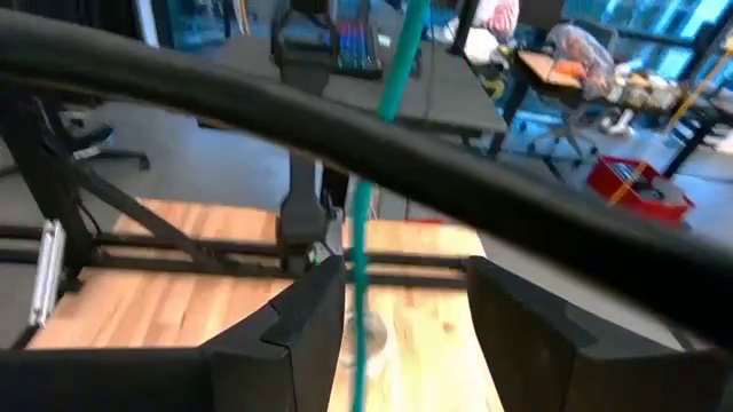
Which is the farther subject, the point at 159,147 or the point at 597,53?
the point at 159,147

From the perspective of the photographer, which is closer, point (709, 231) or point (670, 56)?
point (709, 231)

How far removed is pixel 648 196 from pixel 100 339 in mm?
2980

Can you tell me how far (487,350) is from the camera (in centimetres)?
9.1

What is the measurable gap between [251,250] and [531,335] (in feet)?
2.257

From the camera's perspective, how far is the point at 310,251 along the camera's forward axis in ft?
2.162

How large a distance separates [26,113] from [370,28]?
0.915m

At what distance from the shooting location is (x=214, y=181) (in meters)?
2.078

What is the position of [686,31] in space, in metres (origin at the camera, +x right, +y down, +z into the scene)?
(2.804, -1.579, 3.282)

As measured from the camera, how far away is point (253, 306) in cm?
63.0

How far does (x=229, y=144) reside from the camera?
2.404m

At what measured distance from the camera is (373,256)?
29.20 inches

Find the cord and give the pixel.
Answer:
[364, 206]

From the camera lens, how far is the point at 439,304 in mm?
693

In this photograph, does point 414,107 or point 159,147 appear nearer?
point 414,107

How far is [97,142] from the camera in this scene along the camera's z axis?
6.562 feet

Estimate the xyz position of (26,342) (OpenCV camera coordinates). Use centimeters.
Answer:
(-49.7, 19.4, 52.4)

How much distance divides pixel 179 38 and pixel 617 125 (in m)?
4.120
